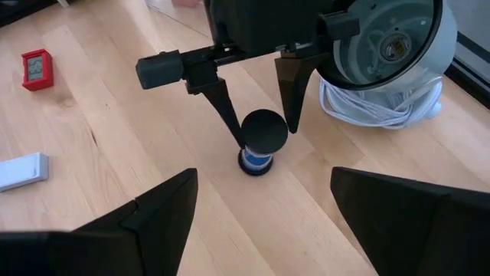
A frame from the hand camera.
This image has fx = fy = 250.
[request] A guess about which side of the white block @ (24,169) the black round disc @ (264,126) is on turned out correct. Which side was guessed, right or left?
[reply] right
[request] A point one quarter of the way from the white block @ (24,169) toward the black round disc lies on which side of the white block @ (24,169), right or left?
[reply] right
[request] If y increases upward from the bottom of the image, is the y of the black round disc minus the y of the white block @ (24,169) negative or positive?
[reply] positive
